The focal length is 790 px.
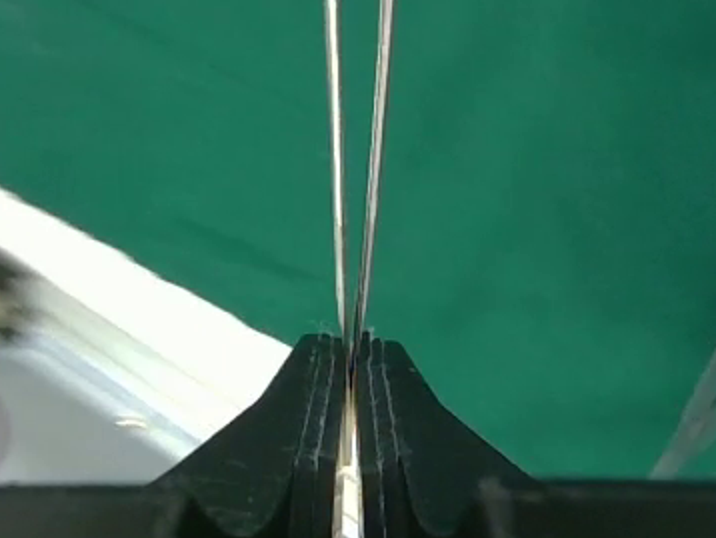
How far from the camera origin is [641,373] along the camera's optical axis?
0.834 feet

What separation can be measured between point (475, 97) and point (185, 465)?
0.556ft

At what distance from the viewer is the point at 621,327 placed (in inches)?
9.78

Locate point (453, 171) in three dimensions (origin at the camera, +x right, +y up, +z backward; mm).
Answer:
(30, 31, -249)

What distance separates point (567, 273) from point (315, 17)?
0.369ft

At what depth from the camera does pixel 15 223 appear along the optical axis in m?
0.398

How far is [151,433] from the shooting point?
0.445m

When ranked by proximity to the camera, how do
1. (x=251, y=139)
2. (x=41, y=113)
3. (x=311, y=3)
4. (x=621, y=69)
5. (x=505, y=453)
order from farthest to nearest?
(x=41, y=113)
(x=505, y=453)
(x=251, y=139)
(x=311, y=3)
(x=621, y=69)

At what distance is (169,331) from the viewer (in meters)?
0.381

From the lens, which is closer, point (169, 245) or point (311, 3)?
point (311, 3)

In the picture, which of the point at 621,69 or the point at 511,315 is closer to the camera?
the point at 621,69

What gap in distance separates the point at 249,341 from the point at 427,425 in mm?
263

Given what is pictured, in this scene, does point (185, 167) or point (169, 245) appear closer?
point (185, 167)

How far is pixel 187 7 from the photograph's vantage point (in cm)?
26.7

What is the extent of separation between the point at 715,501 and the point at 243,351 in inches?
13.14

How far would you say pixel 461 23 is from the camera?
0.221 metres

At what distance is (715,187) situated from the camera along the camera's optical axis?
0.210 meters

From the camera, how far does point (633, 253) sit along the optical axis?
0.233 metres

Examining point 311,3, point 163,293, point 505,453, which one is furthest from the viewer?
point 163,293

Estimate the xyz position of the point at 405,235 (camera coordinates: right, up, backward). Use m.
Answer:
(0.016, 0.012, -0.273)

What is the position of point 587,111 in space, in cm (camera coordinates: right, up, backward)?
(6.3, 4.4, -21.6)

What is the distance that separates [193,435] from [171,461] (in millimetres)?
40

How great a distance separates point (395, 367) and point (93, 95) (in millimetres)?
238
